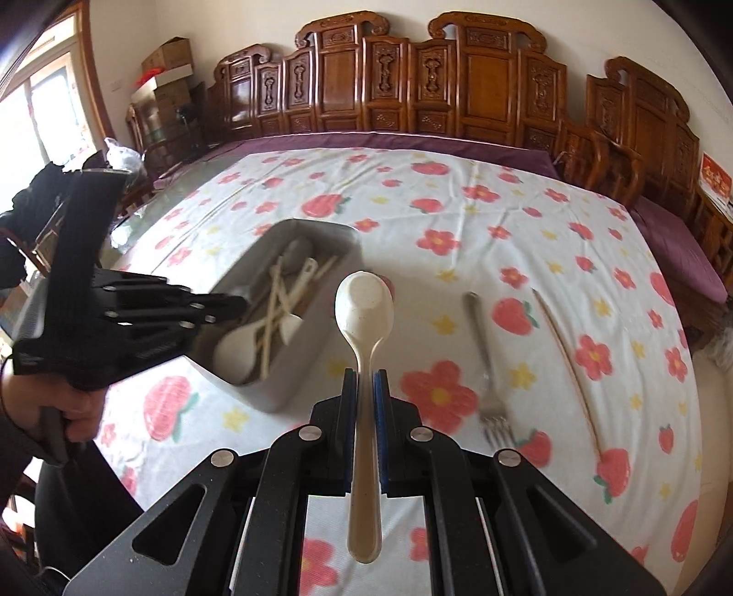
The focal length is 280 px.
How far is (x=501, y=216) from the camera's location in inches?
15.31

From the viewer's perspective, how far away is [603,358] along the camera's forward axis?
0.219 m

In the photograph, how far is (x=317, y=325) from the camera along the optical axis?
25.0 cm

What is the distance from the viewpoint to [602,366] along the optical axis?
0.701ft

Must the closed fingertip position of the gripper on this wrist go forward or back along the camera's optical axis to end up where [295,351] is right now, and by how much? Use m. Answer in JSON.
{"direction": "forward", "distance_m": 0.093}

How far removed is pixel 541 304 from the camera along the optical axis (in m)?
0.274

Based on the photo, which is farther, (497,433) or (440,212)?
(440,212)

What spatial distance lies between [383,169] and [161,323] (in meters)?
0.521

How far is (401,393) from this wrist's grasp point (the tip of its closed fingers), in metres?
0.112

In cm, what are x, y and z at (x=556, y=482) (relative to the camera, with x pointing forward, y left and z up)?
(15.7, -15.6, -14.1)

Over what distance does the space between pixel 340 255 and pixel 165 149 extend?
5.821 ft

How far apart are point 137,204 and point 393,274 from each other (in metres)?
1.877

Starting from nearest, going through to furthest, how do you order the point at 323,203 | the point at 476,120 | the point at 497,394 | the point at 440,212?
the point at 497,394 → the point at 440,212 → the point at 323,203 → the point at 476,120

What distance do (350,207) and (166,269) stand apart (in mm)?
332

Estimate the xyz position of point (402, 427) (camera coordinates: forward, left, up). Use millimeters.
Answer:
(86, -12, -39)

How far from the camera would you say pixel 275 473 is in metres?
0.062

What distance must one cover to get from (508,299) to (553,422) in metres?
0.144

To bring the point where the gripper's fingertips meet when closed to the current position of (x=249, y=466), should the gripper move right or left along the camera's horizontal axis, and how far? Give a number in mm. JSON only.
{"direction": "left", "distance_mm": 36}

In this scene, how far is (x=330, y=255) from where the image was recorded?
1.138 ft

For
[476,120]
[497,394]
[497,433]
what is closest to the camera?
[497,433]

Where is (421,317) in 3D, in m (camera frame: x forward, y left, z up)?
(0.281, -0.057, -0.008)

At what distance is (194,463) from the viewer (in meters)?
0.195

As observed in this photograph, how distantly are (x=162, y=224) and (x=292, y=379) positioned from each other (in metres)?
0.577

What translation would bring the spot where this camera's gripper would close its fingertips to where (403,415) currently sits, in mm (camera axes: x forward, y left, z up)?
(-37, -12, 0)

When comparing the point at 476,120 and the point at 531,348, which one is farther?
the point at 476,120

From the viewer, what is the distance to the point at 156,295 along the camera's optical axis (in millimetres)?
165

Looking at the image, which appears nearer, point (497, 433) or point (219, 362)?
point (497, 433)
